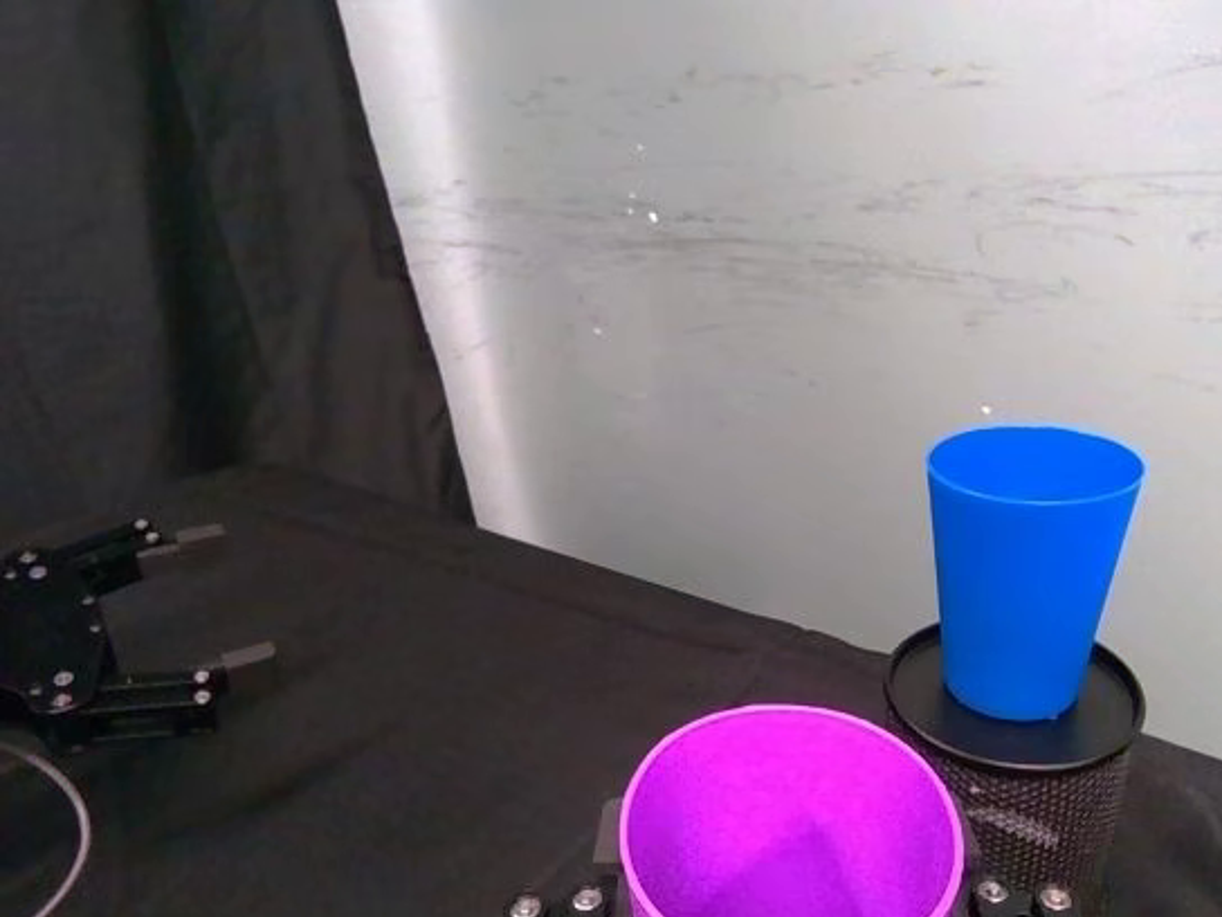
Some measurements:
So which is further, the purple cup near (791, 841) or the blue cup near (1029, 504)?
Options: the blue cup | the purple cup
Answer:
the blue cup
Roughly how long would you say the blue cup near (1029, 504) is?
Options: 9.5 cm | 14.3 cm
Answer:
9.5 cm
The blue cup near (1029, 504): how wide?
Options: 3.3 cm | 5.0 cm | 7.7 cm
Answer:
5.0 cm
